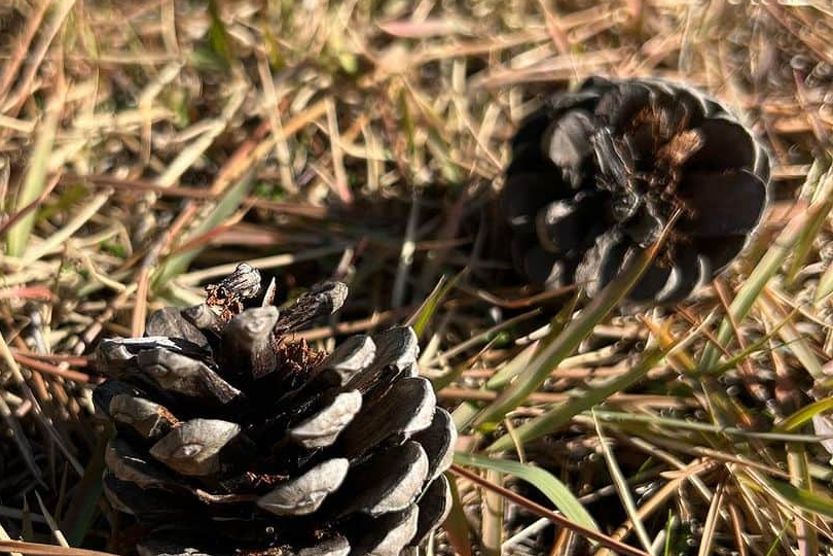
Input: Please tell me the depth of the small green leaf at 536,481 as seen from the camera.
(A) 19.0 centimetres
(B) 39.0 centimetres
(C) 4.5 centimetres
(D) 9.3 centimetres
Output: A
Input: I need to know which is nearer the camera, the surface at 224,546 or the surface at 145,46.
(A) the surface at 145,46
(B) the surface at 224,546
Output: B
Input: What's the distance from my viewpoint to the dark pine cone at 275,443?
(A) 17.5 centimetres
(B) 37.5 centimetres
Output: A
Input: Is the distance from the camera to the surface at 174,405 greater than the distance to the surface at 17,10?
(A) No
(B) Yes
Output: A
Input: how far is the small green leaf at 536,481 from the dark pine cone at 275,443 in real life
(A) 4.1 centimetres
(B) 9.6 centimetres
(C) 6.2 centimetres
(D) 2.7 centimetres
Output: A
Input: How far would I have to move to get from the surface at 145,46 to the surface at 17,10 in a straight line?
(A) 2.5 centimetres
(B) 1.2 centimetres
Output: A
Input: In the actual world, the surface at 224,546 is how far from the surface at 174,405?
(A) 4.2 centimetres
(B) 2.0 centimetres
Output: B
